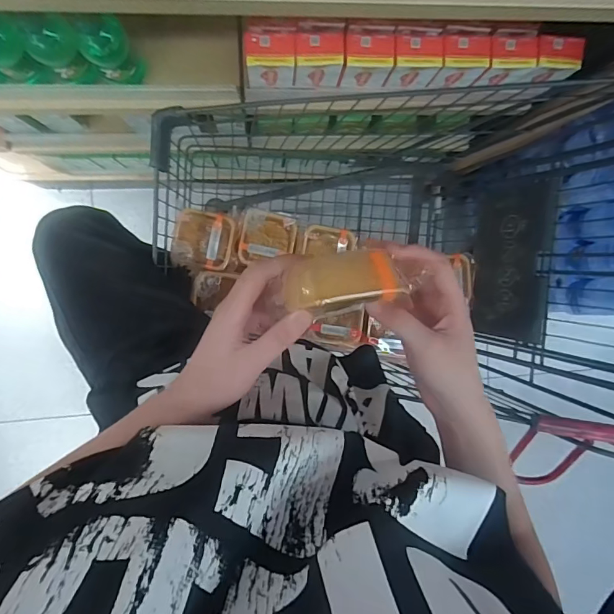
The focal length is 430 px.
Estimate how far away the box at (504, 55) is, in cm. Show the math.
Endpoints: (473, 85), (537, 29)
Physical size ≈ 11.8 cm
Apparent size = √((537 - 473)² + (85 - 29)²) = 85 px
Distance from the camera = focal length · physical size / apparent size = 430 · 11.8 / 85 = 59.7 cm
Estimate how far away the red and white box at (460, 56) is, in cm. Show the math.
Endpoints: (461, 24), (461, 87)
Physical size ≈ 8.9 cm
Apparent size = 87 - 24 = 63 px
Distance from the camera = focal length · physical size / apparent size = 430 · 8.9 / 63 = 60.7 cm
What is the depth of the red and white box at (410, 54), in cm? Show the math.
Endpoints: (413, 26), (413, 89)
Physical size ≈ 8.7 cm
Apparent size = 89 - 26 = 63 px
Distance from the camera = focal length · physical size / apparent size = 430 · 8.7 / 63 = 59.4 cm
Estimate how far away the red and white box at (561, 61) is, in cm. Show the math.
Endpoints: (531, 81), (584, 38)
Physical size ≈ 9.5 cm
Apparent size = √((584 - 531)² + (81 - 38)²) = 68 px
Distance from the camera = focal length · physical size / apparent size = 430 · 9.5 / 68 = 60.1 cm
